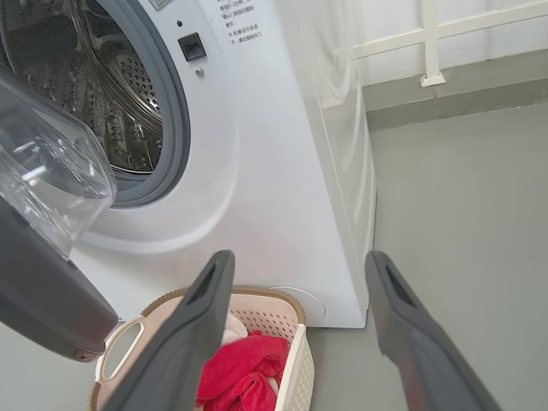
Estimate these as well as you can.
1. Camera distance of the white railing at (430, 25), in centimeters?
~107.0 cm
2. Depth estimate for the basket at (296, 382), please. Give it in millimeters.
~385 mm
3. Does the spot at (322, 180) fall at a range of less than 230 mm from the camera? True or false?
False
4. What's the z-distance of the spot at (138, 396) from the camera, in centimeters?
~6.1 cm
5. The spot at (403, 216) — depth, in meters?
~0.766 m
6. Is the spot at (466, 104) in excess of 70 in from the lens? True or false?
False
